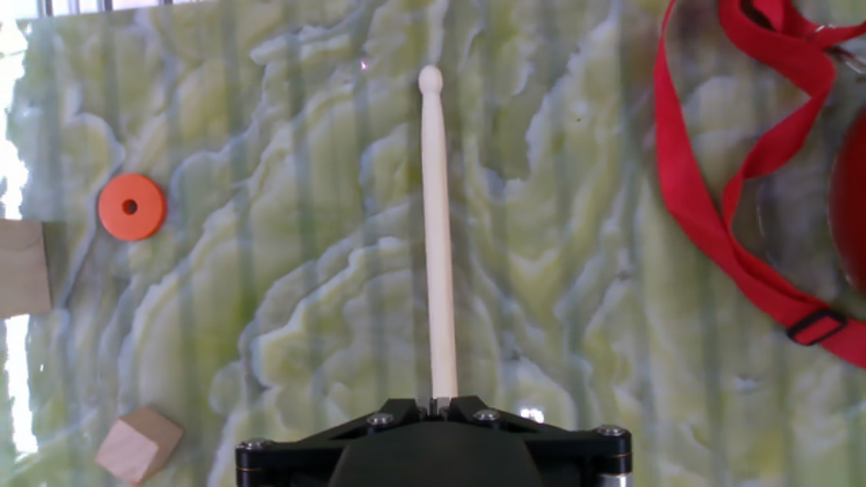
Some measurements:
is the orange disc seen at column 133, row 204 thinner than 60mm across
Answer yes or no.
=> yes
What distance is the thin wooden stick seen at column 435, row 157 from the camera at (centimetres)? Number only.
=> 36.7
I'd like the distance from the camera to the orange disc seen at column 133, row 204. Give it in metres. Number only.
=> 0.390
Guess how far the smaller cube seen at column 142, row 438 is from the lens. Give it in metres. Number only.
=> 0.356
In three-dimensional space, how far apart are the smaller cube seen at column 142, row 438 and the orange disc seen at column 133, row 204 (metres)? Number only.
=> 0.144
